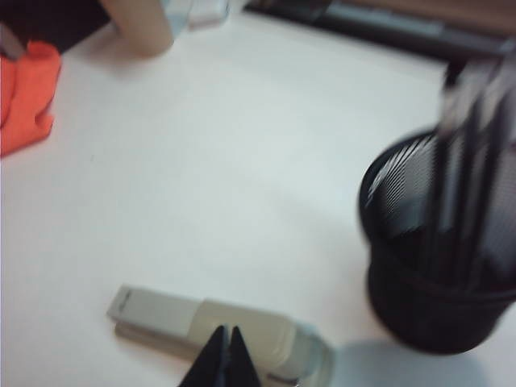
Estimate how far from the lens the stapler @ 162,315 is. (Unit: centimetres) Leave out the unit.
23.5
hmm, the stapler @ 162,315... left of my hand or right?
left
